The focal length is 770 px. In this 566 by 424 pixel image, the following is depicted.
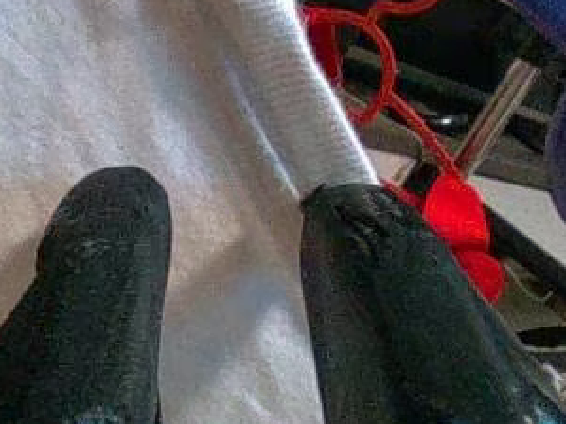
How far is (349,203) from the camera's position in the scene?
0.092 meters

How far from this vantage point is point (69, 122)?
0.110 meters

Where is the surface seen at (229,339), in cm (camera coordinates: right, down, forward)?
(-0.9, 2.0, 12.2)

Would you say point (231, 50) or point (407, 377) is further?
point (231, 50)

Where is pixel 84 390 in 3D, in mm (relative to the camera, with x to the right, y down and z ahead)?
(-16, 15, 63)

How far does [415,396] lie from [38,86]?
0.232 feet

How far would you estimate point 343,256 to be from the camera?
8.5cm

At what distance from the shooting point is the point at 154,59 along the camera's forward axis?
106mm

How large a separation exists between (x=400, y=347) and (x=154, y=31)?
0.058 m

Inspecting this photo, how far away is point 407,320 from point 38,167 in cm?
6.5

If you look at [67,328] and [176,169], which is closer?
[67,328]

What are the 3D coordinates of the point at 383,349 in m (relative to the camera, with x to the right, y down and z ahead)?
(0.008, 0.012, 0.070)

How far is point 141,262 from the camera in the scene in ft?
0.254

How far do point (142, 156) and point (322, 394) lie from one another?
0.042 m

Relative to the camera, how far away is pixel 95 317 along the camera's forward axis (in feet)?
0.225

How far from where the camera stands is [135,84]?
10.8cm

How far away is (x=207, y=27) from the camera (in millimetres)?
100

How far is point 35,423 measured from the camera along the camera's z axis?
0.197 feet

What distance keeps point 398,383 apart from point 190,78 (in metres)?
0.054

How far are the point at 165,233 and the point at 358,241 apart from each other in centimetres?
2.2

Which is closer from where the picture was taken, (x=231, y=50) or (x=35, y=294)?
(x=35, y=294)
